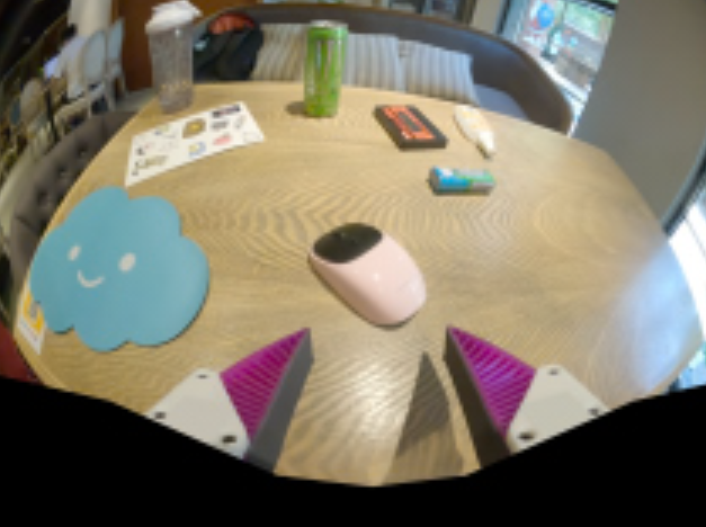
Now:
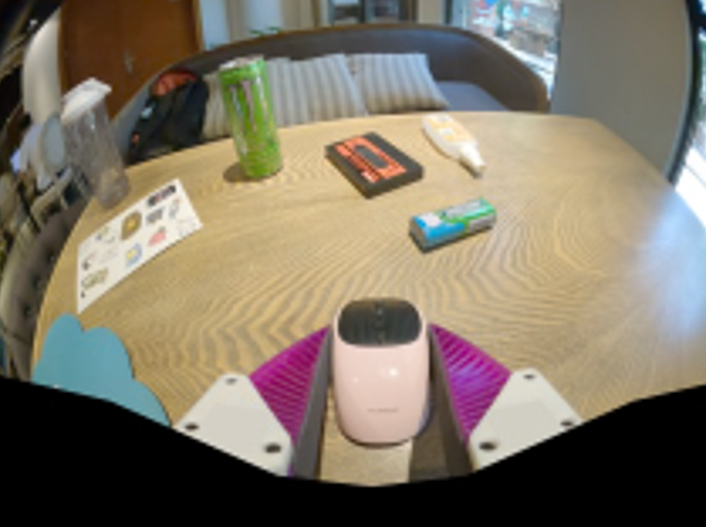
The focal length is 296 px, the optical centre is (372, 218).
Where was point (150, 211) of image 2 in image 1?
[214, 120]
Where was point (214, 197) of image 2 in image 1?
[276, 121]
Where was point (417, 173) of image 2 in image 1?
[442, 143]
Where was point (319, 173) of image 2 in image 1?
[365, 125]
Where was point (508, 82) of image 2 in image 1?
[539, 101]
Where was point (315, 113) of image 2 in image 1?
[360, 80]
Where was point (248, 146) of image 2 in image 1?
[316, 89]
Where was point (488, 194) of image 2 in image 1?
[492, 171]
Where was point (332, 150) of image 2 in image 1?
[380, 110]
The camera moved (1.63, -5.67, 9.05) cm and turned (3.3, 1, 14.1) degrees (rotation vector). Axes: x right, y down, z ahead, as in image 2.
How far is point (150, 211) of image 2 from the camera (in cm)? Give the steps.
In image 1: (214, 120)
Lens distortion: too large to triangulate
Depth ≈ 32.0 cm
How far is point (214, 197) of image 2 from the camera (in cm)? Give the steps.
In image 1: (276, 121)
Lens distortion: too large to triangulate
Depth ≈ 33.5 cm
